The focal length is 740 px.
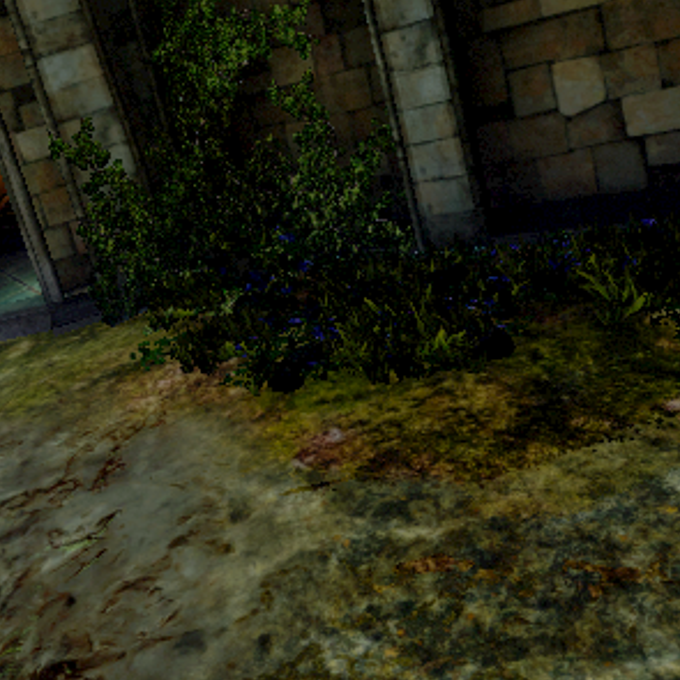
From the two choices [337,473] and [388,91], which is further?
[388,91]

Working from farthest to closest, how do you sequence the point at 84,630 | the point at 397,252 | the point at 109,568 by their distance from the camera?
the point at 397,252
the point at 109,568
the point at 84,630

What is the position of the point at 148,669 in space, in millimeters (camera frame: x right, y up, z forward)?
(-916, -1496, 3613)

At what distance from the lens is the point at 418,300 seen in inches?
243

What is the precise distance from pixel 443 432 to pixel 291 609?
1539mm

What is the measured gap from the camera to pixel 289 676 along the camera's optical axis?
135 inches

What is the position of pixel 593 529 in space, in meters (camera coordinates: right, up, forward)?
(1.13, -0.83, 3.82)

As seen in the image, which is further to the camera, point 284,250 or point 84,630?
point 284,250

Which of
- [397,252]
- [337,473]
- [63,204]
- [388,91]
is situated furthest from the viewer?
[63,204]

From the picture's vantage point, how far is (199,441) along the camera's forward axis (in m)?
5.42

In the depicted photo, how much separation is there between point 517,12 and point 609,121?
1.34 metres

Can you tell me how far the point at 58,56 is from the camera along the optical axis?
307 inches

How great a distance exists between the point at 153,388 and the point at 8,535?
188cm

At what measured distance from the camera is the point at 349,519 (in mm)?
4263

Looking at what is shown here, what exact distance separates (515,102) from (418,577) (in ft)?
17.0

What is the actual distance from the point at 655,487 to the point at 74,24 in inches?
289

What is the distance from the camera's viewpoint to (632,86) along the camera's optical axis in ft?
22.6

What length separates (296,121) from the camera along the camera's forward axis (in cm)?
848

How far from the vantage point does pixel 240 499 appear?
4665 mm

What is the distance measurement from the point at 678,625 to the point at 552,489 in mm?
946

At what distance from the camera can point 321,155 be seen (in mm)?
8289

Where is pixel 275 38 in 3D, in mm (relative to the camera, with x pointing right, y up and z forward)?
(-759, 3537, 8160)

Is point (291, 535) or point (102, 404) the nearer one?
point (291, 535)
